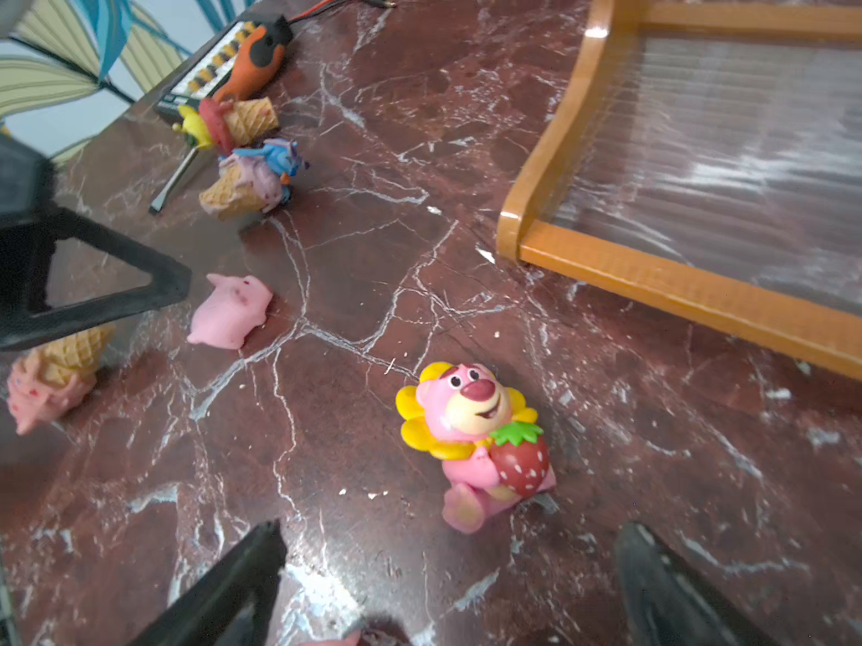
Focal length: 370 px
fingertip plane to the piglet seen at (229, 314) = 0.131 meters.
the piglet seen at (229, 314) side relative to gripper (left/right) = Left.
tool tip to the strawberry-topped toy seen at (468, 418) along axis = 0.050 meters.
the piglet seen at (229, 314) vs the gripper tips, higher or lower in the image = Higher.
